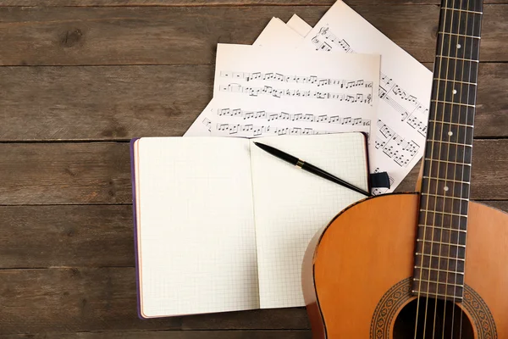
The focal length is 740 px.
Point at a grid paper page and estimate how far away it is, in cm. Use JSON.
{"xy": [196, 227], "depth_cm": 89.0}
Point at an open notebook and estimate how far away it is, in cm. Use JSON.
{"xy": [233, 218], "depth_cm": 89.3}
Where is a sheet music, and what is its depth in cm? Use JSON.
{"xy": [295, 88], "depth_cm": 93.3}
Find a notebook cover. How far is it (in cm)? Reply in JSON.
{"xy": [135, 228], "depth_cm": 88.7}
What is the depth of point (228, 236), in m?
0.891
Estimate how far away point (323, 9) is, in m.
0.949
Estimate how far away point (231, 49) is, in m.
0.935
